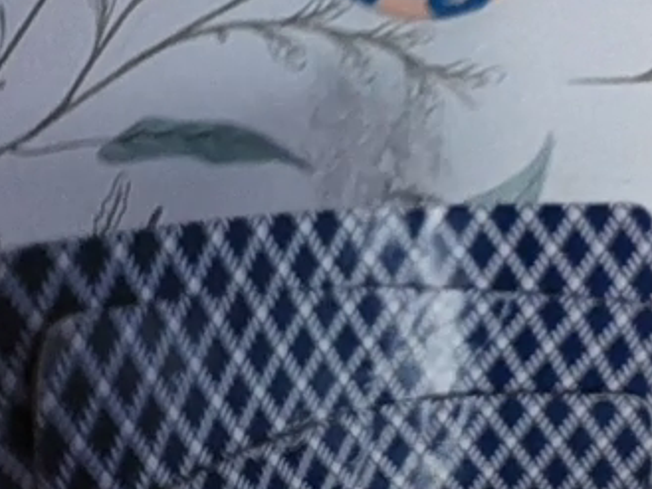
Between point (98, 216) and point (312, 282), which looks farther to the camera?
point (98, 216)

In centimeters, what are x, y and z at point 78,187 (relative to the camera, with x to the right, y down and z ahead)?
(-4.2, -0.9, 11.0)

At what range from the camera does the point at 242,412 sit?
2.07 inches

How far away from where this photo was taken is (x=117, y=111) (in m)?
0.109

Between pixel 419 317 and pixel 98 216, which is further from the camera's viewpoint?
pixel 98 216

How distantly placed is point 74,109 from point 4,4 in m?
0.026

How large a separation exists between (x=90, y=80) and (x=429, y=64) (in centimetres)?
5.8

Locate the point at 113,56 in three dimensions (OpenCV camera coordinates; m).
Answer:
(-0.037, -0.031, 0.109)

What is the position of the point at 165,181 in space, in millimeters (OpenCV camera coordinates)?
(-27, -10, 109)

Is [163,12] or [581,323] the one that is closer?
[581,323]

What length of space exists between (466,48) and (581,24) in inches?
0.83

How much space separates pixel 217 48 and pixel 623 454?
0.087 metres

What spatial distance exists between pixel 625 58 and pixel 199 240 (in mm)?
87

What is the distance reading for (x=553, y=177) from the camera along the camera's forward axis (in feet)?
0.350

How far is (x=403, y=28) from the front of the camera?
10.7cm

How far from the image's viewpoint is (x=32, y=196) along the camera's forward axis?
110mm

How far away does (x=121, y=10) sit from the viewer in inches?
4.28

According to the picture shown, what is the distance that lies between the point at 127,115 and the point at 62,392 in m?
0.069

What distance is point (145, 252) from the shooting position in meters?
0.054

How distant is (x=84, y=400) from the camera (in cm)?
5.1

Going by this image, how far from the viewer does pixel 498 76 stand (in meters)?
0.107
